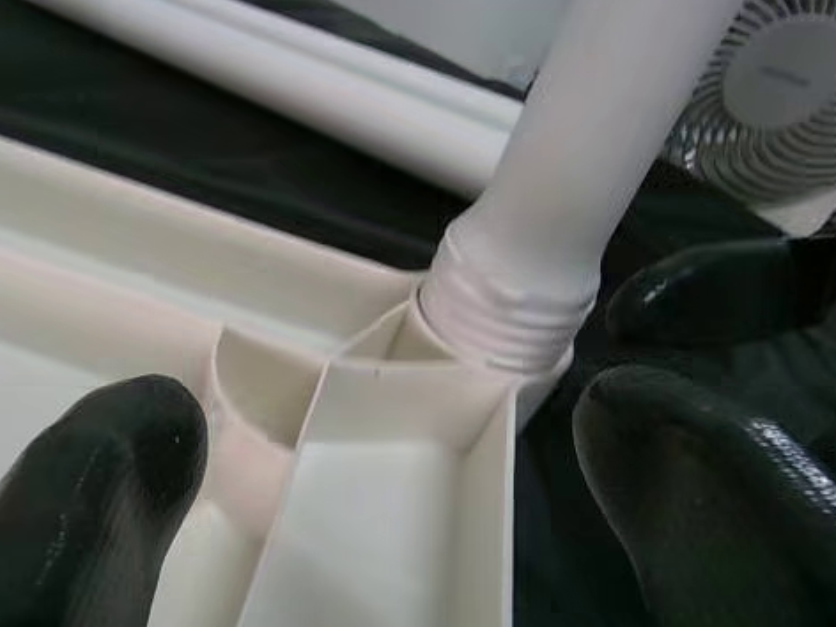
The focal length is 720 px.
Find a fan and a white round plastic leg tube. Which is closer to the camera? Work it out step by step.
Fan: at (787, 117), depth ≈ 48.1 cm
White round plastic leg tube: at (507, 296), depth ≈ 19.8 cm
Depths: 19.8 < 48.1
Closer to the camera: white round plastic leg tube
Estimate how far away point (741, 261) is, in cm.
20.1
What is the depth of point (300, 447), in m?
0.196
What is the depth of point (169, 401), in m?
0.090
